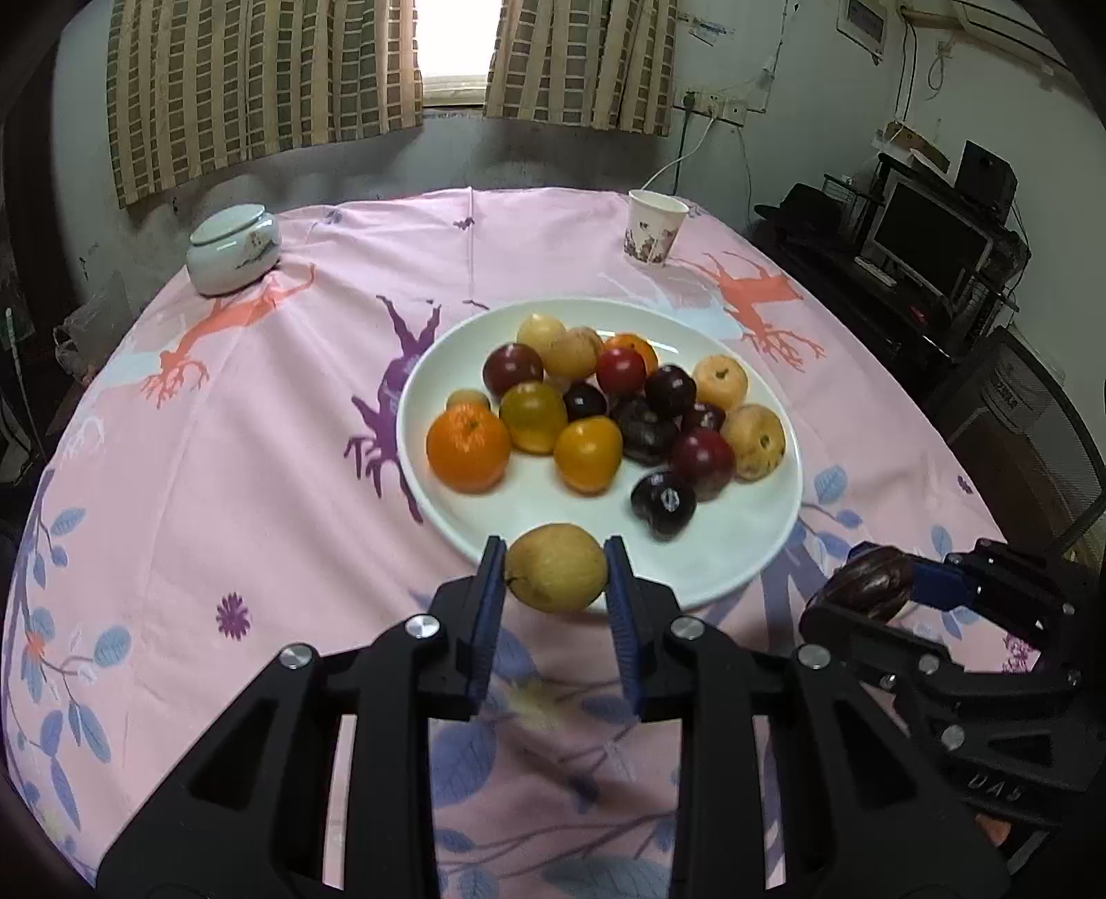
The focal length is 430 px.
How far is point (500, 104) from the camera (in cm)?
74.8
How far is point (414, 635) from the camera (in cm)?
7.6
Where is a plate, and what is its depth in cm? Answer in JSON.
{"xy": [691, 574], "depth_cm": 21.0}
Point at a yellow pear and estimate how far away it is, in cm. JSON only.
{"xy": [556, 567], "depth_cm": 10.4}
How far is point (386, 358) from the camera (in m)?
0.317
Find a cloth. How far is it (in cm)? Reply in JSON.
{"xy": [207, 484], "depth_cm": 21.8}
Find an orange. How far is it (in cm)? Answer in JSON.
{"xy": [468, 447], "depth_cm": 21.4}
